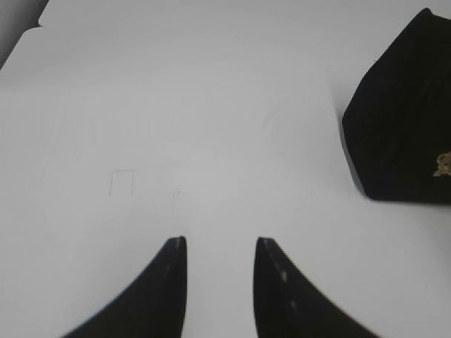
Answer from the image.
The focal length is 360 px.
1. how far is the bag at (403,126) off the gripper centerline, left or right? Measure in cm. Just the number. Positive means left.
-17.5
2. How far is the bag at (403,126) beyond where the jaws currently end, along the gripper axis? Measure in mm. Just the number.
243
